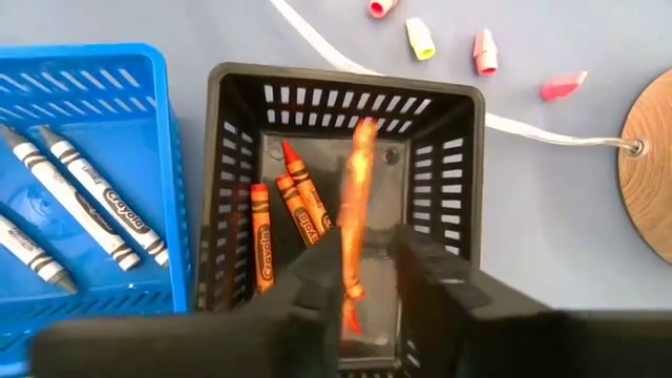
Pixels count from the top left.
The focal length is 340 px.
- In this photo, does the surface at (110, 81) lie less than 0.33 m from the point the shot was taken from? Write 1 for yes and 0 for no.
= 1
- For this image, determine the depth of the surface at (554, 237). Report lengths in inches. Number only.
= 8
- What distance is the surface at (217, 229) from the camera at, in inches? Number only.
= 5
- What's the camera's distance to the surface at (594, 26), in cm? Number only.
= 21
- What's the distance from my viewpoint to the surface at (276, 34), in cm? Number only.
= 19
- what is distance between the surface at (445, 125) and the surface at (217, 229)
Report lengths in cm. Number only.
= 11
